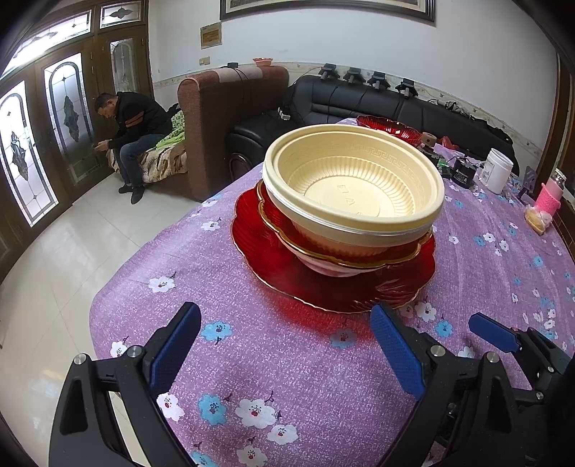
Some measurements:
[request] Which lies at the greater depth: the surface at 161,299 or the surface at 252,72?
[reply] surface at 252,72
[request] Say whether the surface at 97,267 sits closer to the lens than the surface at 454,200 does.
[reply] no
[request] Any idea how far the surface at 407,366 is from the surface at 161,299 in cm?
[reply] 18.8
